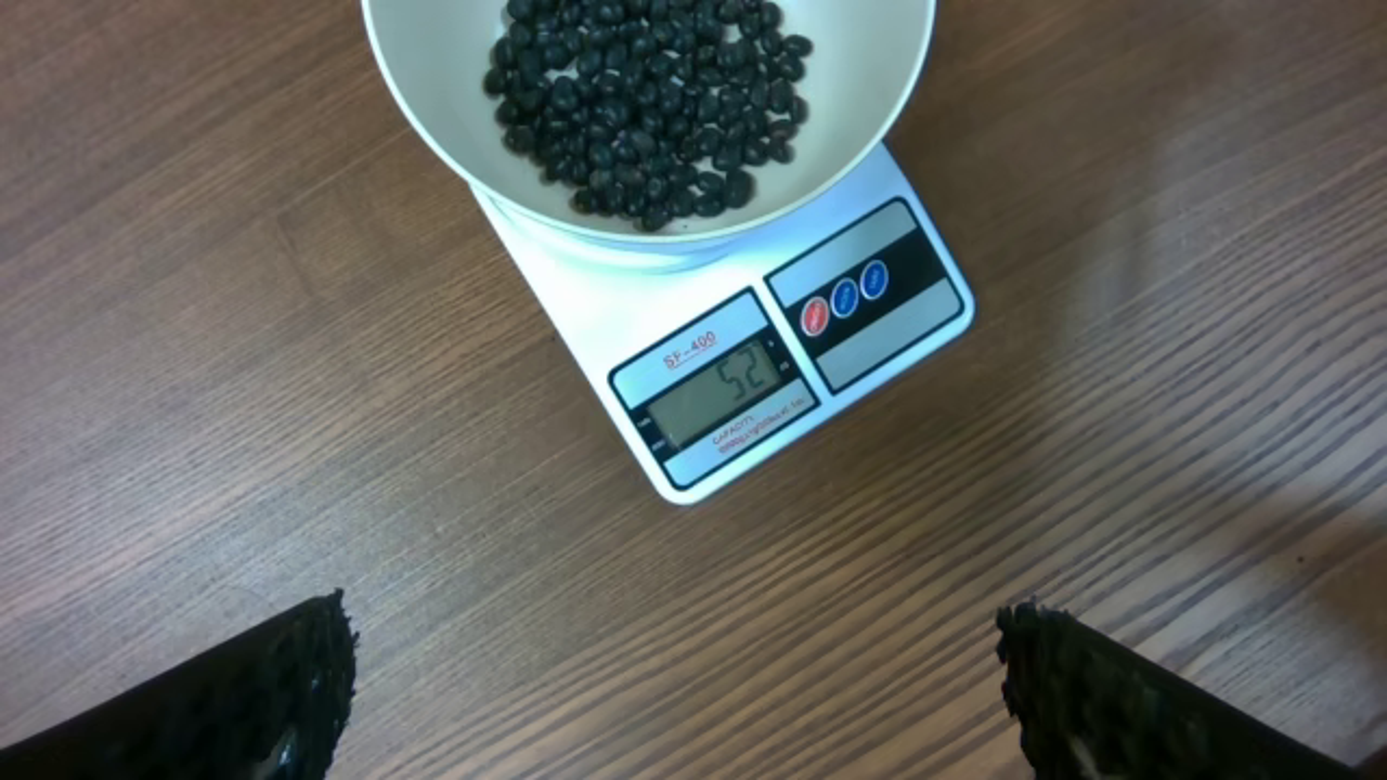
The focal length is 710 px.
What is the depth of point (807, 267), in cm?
28.1
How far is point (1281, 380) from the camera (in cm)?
31.2
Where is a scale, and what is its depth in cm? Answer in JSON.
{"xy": [729, 347], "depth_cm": 27.8}
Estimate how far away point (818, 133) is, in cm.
25.6
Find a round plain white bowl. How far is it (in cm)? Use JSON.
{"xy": [436, 35], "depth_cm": 23.4}
